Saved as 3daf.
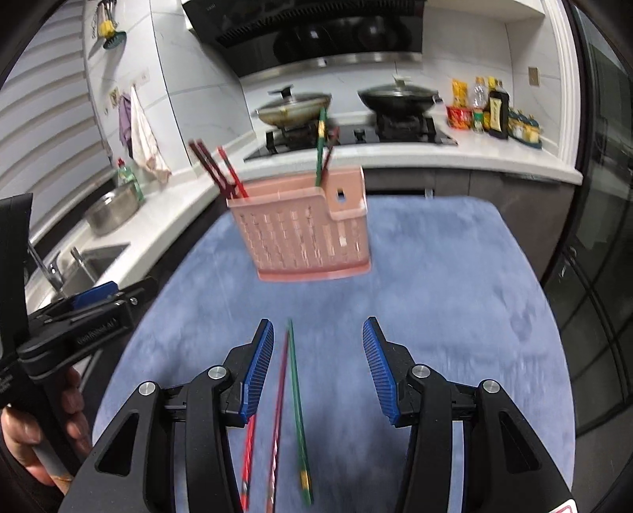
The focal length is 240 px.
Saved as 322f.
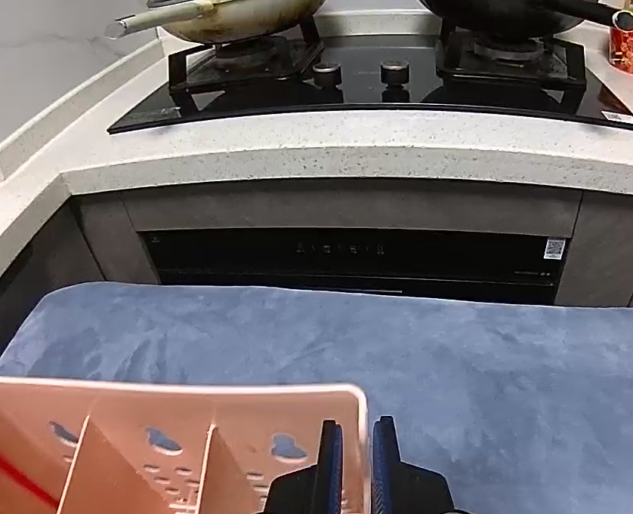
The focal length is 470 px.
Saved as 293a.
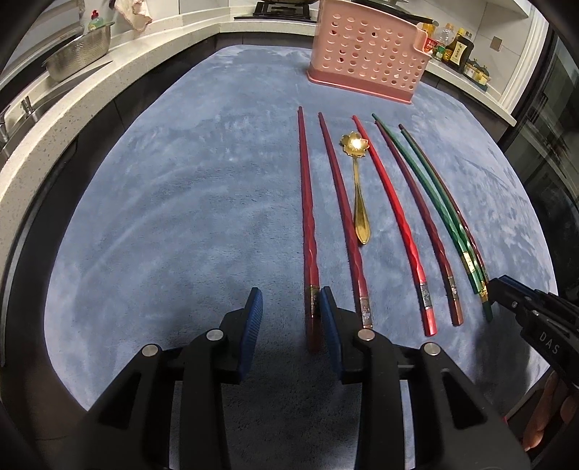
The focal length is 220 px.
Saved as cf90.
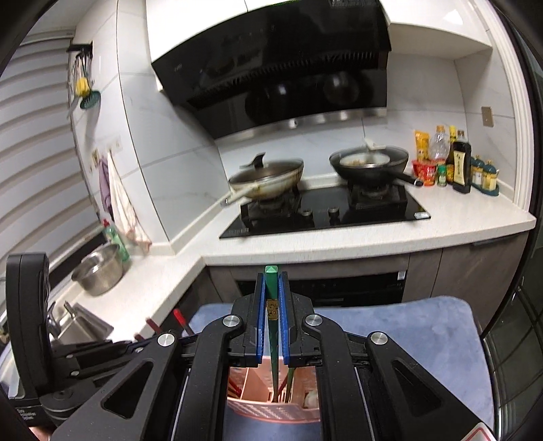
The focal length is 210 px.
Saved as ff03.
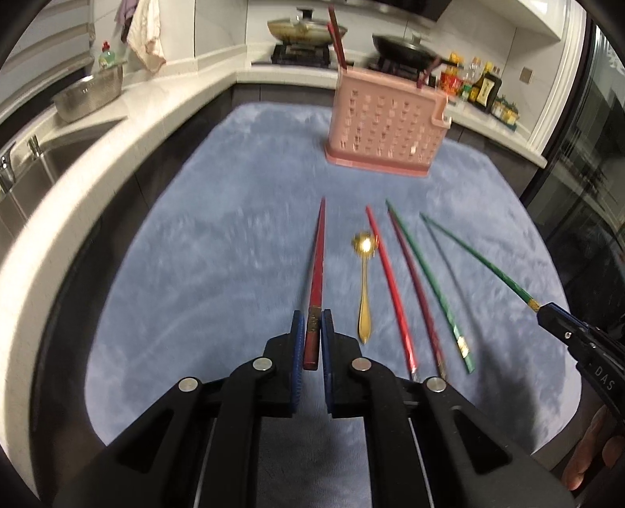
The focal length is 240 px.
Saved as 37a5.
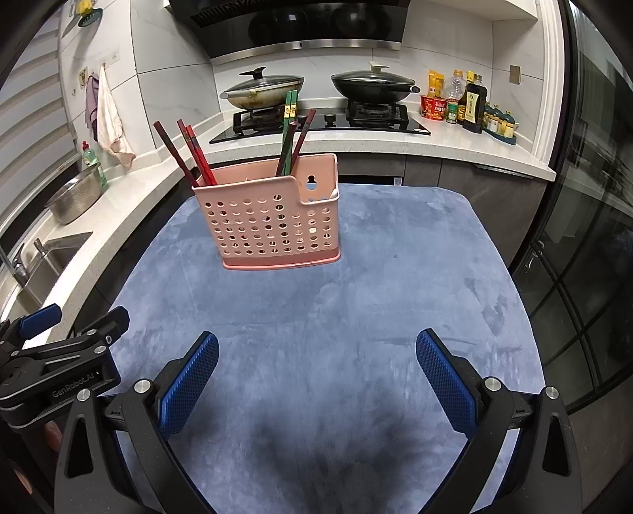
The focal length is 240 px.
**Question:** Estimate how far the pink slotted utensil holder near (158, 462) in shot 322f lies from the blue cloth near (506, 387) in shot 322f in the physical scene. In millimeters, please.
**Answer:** From the blue cloth near (506, 387) in shot 322f to the pink slotted utensil holder near (158, 462) in shot 322f it is 235 millimetres.

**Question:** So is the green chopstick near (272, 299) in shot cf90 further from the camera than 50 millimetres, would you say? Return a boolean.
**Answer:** true

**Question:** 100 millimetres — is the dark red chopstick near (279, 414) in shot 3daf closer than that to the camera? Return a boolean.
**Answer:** false

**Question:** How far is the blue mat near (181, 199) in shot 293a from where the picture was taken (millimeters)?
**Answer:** The blue mat near (181, 199) in shot 293a has a depth from the camera of 155 millimetres.

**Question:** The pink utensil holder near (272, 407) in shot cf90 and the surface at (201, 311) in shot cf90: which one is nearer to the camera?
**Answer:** From the camera's viewpoint, the closer of the pink utensil holder near (272, 407) in shot cf90 and the surface at (201, 311) in shot cf90 is the pink utensil holder near (272, 407) in shot cf90.

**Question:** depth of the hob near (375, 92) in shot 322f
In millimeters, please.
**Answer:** The hob near (375, 92) in shot 322f has a depth from the camera of 608 millimetres.

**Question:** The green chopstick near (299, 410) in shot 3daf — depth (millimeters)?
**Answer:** The green chopstick near (299, 410) in shot 3daf has a depth from the camera of 235 millimetres.

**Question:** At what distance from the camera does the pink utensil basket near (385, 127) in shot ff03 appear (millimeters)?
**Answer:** Seen from the camera, the pink utensil basket near (385, 127) in shot ff03 lies at a depth of 309 millimetres.

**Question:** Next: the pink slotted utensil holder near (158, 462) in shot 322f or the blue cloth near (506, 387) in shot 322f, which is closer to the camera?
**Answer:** Of the pink slotted utensil holder near (158, 462) in shot 322f and the blue cloth near (506, 387) in shot 322f, the lower depth value goes to the pink slotted utensil holder.

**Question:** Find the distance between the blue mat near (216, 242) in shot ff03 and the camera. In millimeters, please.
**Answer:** From the lens, the blue mat near (216, 242) in shot ff03 is about 249 millimetres away.

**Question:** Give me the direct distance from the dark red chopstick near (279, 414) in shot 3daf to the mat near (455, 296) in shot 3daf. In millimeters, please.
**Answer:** From the dark red chopstick near (279, 414) in shot 3daf to the mat near (455, 296) in shot 3daf it is 276 millimetres.

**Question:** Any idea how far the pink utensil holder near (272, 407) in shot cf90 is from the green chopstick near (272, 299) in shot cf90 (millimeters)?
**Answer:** As the crow flies, the pink utensil holder near (272, 407) in shot cf90 to the green chopstick near (272, 299) in shot cf90 is 183 millimetres.

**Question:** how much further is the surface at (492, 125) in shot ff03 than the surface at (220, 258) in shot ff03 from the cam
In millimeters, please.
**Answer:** The surface at (492, 125) in shot ff03 sits deeper in the scene than the surface at (220, 258) in shot ff03, by 434 millimetres.

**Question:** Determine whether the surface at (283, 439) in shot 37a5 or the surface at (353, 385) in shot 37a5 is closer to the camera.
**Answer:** Comparing the surface at (283, 439) in shot 37a5 and the surface at (353, 385) in shot 37a5, the smaller distance from the camera belongs to the surface at (283, 439) in shot 37a5.

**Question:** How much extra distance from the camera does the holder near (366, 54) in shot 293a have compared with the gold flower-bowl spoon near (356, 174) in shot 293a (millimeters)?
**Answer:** Relative to the gold flower-bowl spoon near (356, 174) in shot 293a, the holder near (366, 54) in shot 293a is further back by 43 millimetres.

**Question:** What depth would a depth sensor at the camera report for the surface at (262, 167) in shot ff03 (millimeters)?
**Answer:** The scene depth at the surface at (262, 167) in shot ff03 is 336 millimetres.

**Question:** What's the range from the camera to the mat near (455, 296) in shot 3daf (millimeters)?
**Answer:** The image puts the mat near (455, 296) in shot 3daf at a depth of 306 millimetres.

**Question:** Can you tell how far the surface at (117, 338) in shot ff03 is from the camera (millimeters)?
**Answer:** Seen from the camera, the surface at (117, 338) in shot ff03 lies at a depth of 168 millimetres.

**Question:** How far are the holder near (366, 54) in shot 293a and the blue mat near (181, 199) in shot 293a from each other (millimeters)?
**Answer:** From the holder near (366, 54) in shot 293a to the blue mat near (181, 199) in shot 293a it is 312 millimetres.

